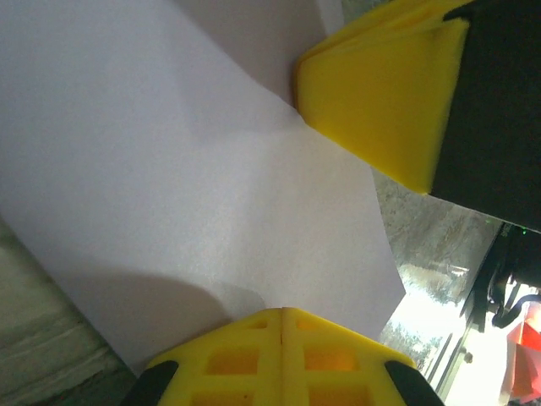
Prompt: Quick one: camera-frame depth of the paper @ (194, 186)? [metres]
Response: 0.071

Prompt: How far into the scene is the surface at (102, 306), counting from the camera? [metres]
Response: 0.061

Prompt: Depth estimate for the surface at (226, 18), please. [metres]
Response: 0.070

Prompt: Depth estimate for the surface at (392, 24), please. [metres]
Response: 0.069

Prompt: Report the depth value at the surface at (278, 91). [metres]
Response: 0.084

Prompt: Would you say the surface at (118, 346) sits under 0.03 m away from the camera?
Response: no

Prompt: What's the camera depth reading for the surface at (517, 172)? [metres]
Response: 0.061

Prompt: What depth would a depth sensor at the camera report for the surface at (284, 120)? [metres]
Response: 0.087

